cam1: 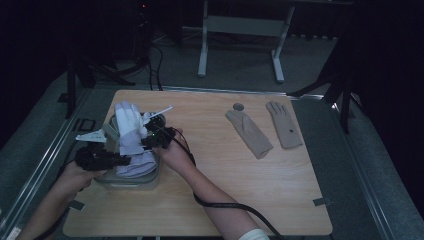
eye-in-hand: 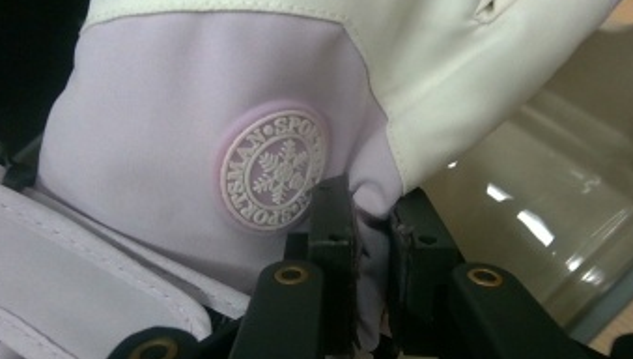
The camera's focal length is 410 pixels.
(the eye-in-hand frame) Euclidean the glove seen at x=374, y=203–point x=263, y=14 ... 4.7 centimeters
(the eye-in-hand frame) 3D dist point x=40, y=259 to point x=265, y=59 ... 6.1 centimeters
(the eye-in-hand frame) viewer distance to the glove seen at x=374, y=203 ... 9.4 centimeters
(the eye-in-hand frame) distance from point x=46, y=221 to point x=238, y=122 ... 4.4 centimeters
